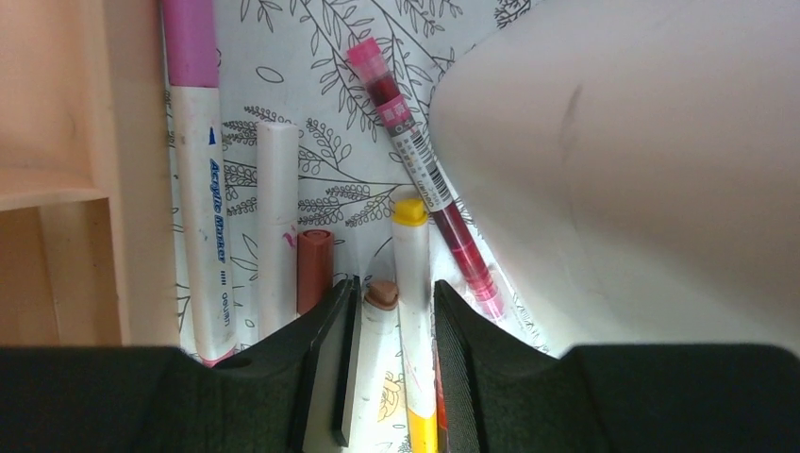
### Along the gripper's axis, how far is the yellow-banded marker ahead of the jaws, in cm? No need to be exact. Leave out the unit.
1

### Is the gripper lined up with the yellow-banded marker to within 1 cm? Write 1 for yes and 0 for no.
0

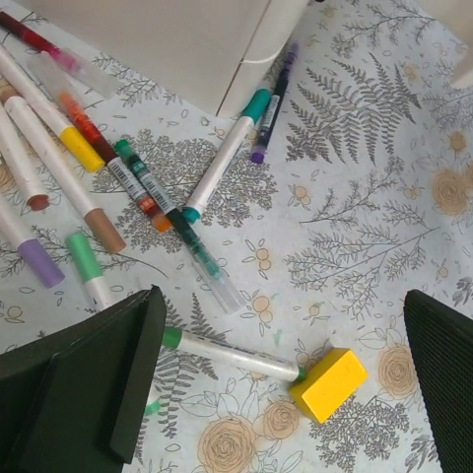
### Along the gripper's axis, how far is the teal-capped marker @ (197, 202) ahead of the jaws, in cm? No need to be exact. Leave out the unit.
13

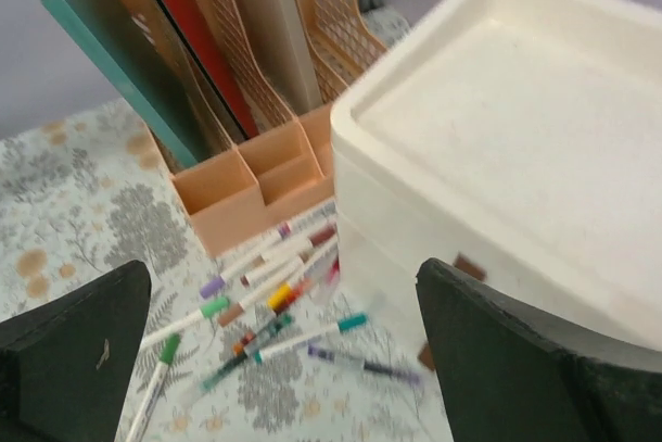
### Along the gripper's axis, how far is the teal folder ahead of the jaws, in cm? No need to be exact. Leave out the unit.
32

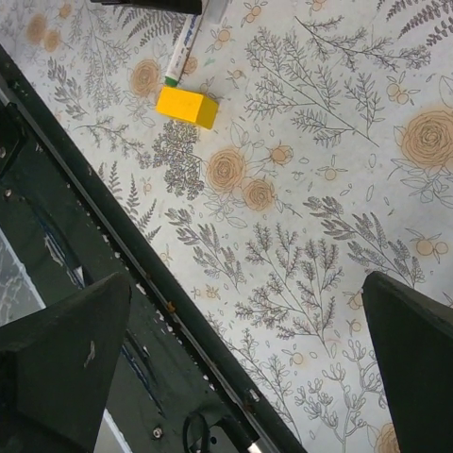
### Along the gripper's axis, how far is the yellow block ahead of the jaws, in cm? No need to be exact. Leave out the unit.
24

